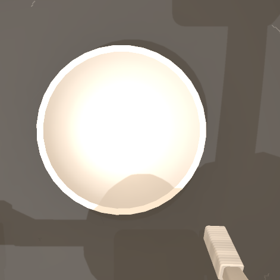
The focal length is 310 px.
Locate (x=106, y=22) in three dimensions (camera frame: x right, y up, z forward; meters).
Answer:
(-0.018, 0.063, 0.164)

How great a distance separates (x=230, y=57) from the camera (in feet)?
0.57

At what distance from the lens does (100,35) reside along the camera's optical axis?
164 mm

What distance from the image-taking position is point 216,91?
17.2cm

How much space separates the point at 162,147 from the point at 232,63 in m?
0.06

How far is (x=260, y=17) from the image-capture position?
0.570ft

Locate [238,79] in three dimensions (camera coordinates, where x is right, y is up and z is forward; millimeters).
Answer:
(54, 33, 173)

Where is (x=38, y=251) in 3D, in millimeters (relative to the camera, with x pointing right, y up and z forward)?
(-55, -60, 165)

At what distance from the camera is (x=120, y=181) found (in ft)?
0.53

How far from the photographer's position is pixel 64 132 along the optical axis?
15.5 centimetres

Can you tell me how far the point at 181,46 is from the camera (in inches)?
6.66

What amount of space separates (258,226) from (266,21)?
11.3cm

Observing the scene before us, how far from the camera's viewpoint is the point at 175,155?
0.16 m

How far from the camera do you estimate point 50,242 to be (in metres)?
0.17
